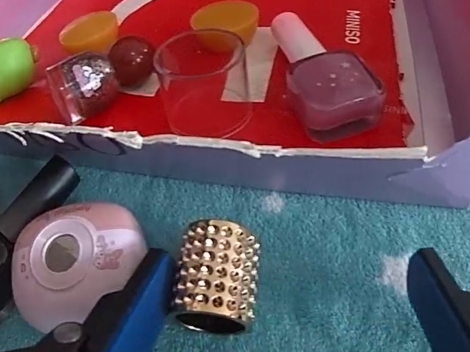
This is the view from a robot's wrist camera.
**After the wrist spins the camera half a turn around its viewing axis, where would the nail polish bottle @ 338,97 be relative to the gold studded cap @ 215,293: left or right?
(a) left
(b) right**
a

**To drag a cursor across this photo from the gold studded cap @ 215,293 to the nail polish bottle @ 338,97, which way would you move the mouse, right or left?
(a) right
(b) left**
a

